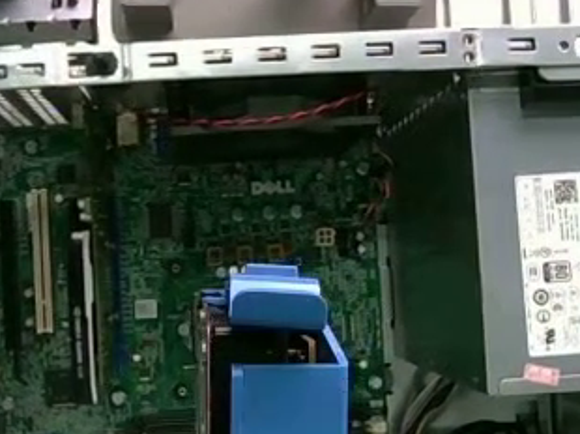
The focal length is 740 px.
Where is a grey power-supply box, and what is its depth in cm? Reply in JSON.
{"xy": [526, 262], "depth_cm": 31.5}
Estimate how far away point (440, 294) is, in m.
0.371
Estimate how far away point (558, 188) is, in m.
0.316
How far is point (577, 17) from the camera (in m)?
0.482
